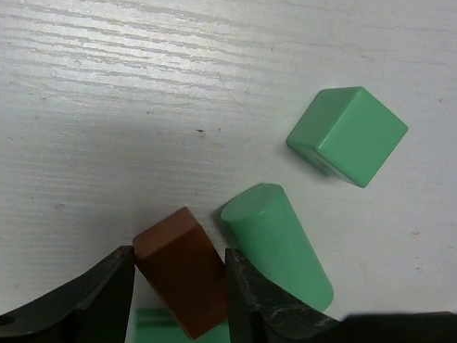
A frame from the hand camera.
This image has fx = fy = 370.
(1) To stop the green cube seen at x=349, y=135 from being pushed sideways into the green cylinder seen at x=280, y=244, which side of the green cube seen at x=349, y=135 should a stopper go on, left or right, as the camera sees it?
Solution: left
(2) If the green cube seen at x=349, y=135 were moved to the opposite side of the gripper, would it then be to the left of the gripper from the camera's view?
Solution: yes
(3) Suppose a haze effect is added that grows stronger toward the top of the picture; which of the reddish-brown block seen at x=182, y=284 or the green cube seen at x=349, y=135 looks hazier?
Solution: the green cube
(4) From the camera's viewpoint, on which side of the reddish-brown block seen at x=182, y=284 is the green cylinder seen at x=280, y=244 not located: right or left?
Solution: left
